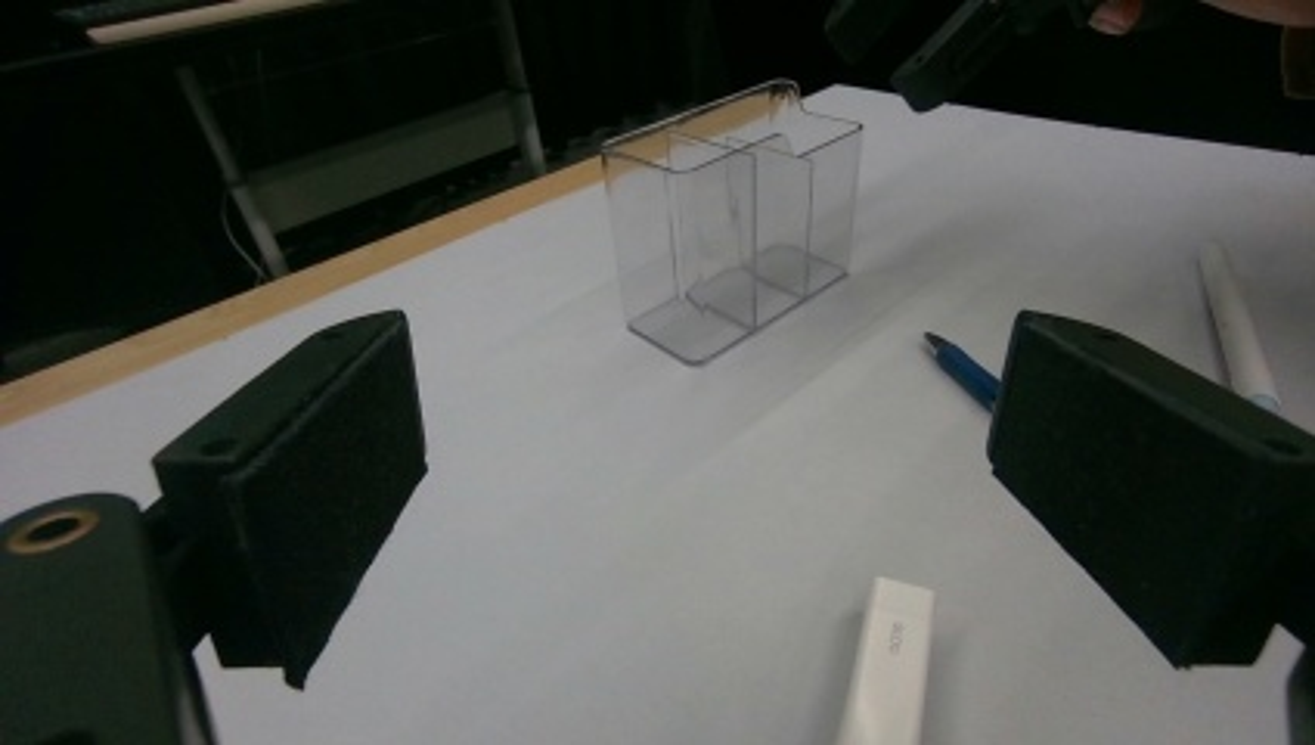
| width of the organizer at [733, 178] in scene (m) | 0.130 |
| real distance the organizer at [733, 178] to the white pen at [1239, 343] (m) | 0.233 |
